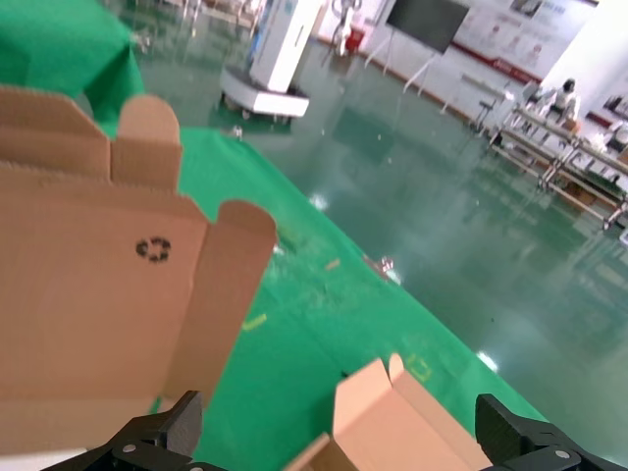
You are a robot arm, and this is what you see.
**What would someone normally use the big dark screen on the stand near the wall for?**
It is normally used to show presentations, videos or other information to people in the room.

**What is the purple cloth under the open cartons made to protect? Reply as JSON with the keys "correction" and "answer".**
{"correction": "The covering under the cartons is green, not purple.", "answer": "It appears to cover the work surface, though what it is meant to protect isn't shown."}

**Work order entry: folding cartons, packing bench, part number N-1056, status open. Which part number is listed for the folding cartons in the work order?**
The part number listed for the folding cartons is N-1056.

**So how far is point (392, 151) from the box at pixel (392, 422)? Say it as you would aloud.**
twelve feet

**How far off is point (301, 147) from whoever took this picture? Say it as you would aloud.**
ten feet

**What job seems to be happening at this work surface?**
It looks like a gripper is being used to handle or pack cardboard boxes.

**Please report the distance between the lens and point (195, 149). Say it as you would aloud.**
three feet

